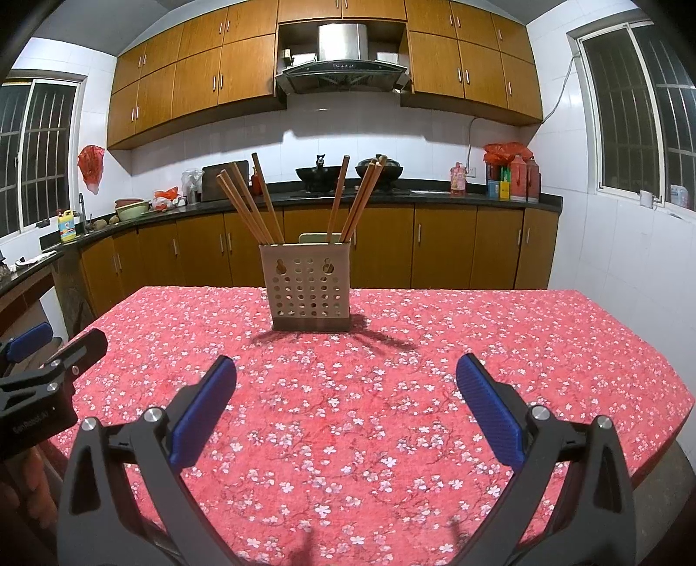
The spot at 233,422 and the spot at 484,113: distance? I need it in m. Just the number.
2.39

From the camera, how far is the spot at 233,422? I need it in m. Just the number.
0.24

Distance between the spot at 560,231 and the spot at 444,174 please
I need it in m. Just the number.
1.04

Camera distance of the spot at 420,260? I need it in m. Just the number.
1.61

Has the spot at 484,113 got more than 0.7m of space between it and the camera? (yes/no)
yes

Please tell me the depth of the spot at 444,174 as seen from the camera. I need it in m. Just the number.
1.93

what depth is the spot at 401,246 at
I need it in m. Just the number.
1.57

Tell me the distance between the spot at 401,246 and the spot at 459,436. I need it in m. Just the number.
1.42

